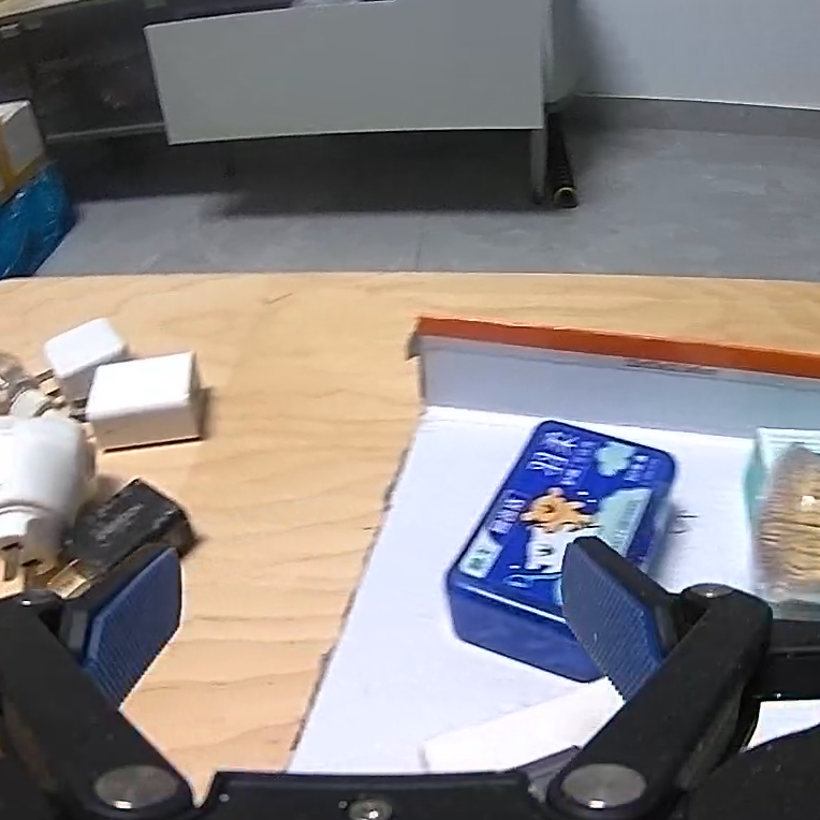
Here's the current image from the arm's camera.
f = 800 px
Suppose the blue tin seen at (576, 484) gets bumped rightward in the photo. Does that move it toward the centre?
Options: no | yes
no
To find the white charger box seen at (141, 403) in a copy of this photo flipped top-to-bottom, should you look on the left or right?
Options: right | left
left
